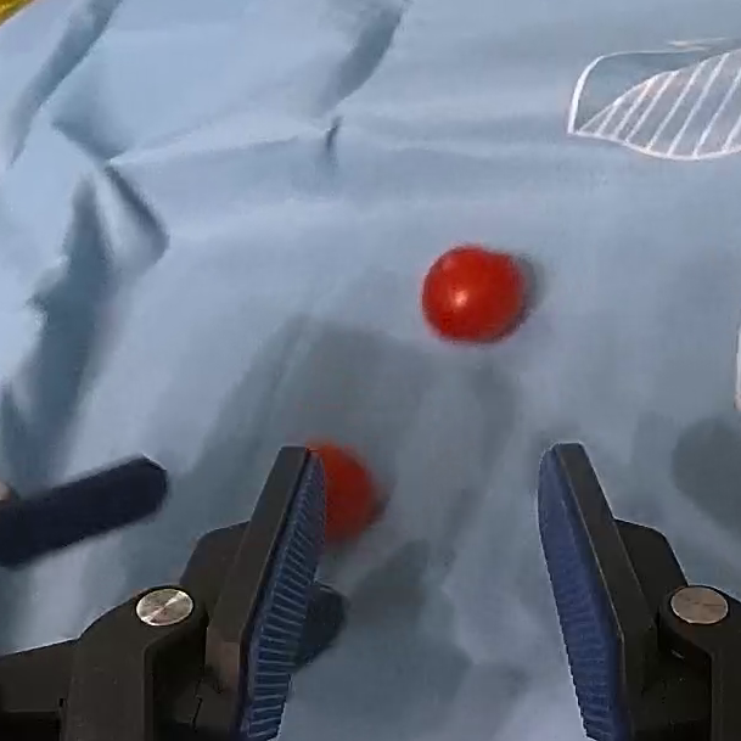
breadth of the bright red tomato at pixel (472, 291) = 2.9 centimeters.
